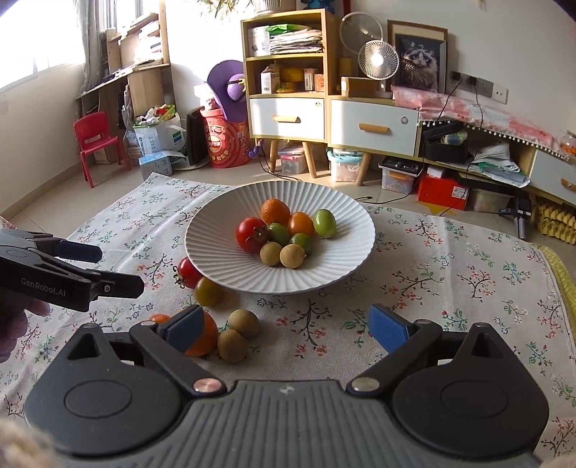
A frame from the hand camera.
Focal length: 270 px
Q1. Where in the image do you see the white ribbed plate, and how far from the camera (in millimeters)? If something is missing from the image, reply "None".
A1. 216,252, 278 mm

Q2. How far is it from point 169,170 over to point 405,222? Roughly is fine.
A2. Around 1399 mm.

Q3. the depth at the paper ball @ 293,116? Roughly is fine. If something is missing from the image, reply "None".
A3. None

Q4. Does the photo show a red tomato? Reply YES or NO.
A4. YES.

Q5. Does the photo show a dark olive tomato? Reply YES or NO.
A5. YES.

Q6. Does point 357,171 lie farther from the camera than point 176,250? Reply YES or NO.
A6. YES.

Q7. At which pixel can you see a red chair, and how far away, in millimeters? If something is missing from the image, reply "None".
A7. 95,140, 1540 mm

